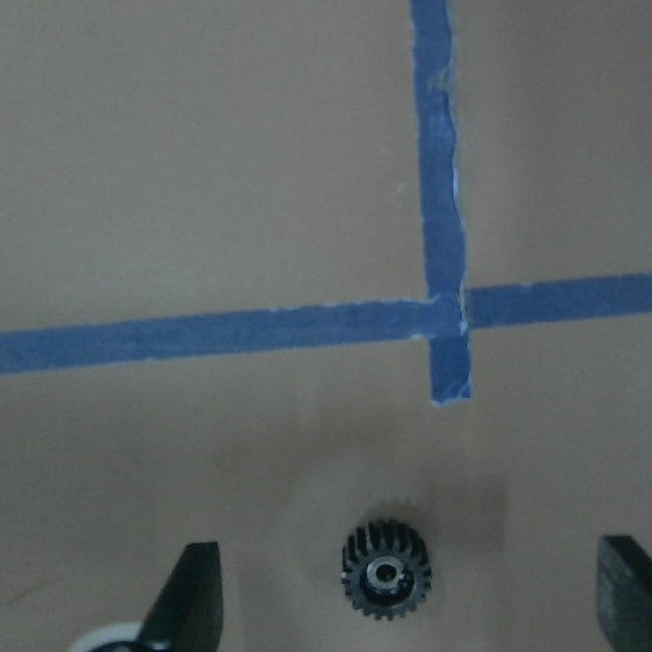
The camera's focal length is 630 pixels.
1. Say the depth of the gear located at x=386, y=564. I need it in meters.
0.155m
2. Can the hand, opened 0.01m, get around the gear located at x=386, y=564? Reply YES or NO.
NO
